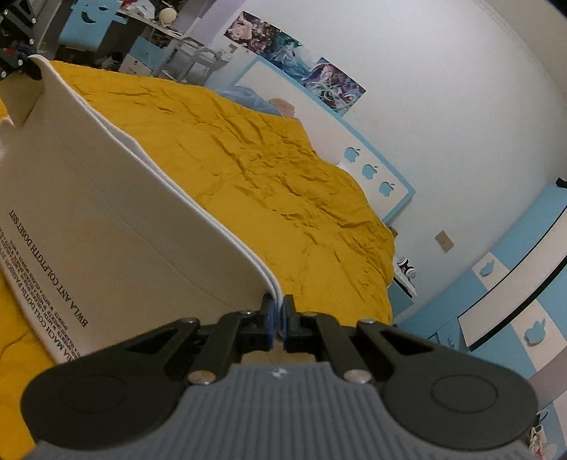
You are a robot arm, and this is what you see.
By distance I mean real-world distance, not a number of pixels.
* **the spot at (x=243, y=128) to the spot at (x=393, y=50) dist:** 1.3 m
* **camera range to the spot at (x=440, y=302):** 1.7 m
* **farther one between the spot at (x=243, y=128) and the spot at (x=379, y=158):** the spot at (x=379, y=158)
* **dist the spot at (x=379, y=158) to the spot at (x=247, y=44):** 1.4 m
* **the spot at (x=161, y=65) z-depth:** 1.6 m
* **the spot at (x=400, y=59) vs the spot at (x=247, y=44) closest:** the spot at (x=400, y=59)
